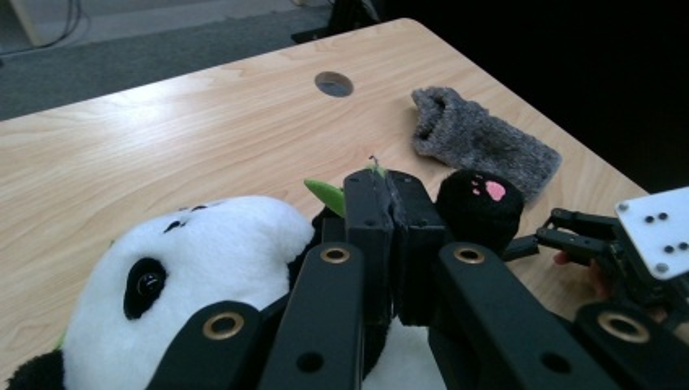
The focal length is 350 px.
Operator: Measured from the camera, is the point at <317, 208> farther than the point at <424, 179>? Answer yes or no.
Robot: no
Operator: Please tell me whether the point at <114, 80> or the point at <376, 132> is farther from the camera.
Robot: the point at <114, 80>
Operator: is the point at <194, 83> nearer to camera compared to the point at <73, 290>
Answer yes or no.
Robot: no
